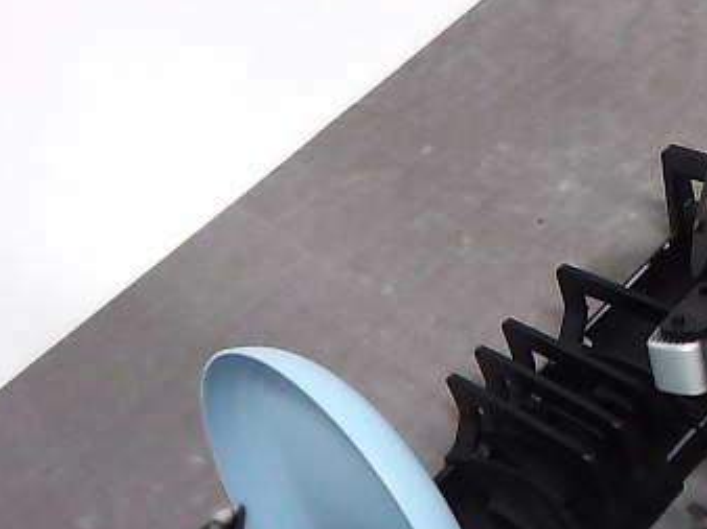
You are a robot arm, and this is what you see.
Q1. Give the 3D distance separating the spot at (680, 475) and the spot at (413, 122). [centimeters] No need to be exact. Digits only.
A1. 46

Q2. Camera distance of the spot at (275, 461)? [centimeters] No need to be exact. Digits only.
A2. 49

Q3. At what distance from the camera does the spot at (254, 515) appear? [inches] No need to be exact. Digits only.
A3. 20

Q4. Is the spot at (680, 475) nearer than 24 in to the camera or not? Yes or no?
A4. Yes.

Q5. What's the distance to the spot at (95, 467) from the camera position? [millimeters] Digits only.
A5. 685

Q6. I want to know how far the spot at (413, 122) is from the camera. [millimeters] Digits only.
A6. 855

